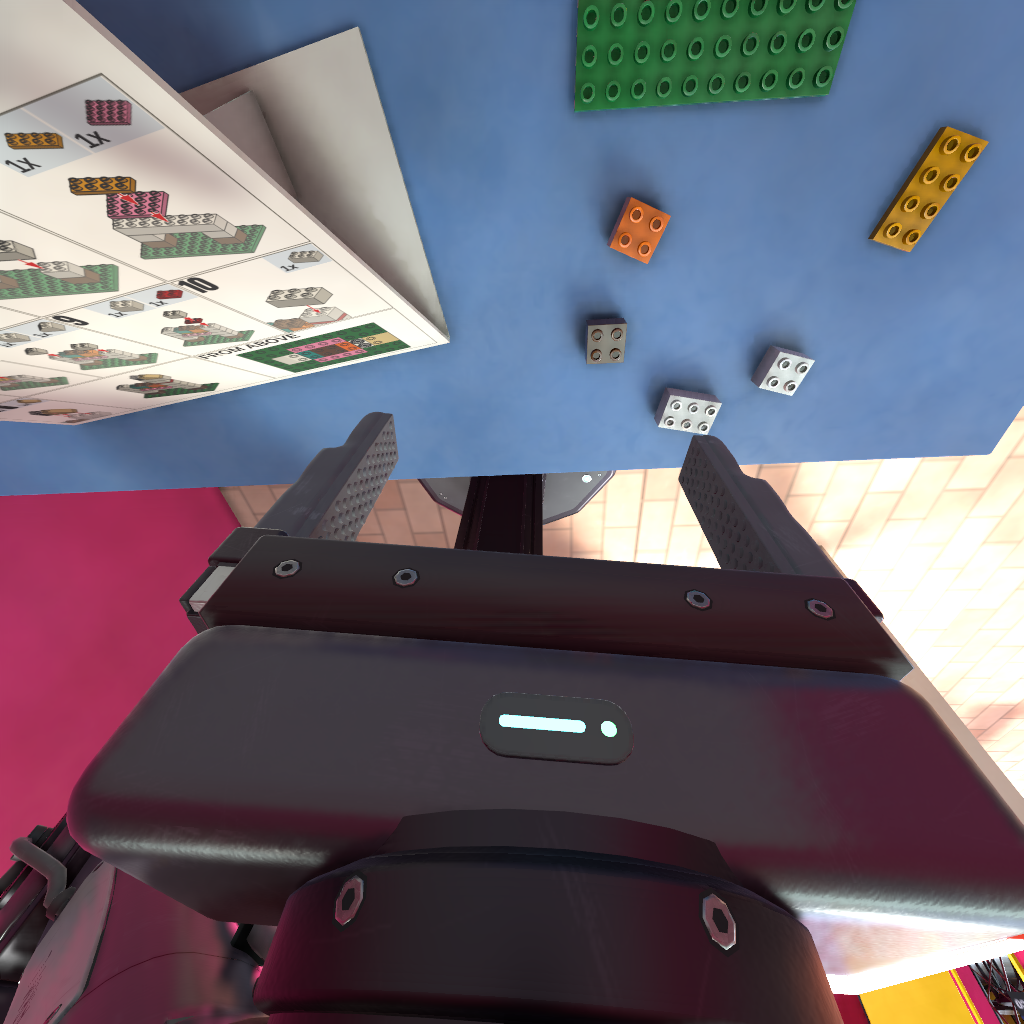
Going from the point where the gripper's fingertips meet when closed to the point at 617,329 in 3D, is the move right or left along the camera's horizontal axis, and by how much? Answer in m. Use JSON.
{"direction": "right", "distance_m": 0.075}

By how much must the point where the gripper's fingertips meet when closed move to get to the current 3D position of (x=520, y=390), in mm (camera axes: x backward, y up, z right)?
(-238, 91, -3)

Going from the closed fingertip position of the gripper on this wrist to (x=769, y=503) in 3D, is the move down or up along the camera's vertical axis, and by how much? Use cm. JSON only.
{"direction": "down", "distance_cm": 2.3}

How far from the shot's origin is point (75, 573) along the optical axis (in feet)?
3.199

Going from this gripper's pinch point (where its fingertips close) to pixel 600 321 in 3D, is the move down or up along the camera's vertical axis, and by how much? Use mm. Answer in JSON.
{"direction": "up", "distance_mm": 134}

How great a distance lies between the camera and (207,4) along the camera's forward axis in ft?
0.858

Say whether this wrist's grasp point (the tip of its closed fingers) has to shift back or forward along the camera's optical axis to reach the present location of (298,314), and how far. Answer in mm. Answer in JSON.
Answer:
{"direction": "forward", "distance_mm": 106}

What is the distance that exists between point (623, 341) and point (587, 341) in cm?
3.0

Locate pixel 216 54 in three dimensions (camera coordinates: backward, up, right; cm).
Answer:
(-27.5, 30.0, -19.4)

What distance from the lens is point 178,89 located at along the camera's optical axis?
28.6 centimetres

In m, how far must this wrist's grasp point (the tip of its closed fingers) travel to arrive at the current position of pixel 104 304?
0.246

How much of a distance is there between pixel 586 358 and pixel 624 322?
0.132 ft

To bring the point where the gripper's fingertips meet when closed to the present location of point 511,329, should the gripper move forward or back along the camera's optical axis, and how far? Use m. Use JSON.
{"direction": "forward", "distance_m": 0.205}

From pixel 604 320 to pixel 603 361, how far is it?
0.107 feet

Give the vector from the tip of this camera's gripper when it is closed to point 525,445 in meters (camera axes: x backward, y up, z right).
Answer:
(-0.273, 0.044, 0.003)

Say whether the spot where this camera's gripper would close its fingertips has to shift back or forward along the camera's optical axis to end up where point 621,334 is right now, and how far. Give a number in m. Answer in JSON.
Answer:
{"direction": "forward", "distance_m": 0.180}

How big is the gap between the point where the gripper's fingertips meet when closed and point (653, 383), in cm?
27.3

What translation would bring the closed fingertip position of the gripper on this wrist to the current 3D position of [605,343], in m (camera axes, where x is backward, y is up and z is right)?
(-0.189, 0.116, 0.068)

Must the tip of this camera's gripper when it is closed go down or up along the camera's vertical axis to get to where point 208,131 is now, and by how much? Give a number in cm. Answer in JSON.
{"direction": "up", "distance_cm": 9.3}

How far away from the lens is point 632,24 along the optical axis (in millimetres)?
252
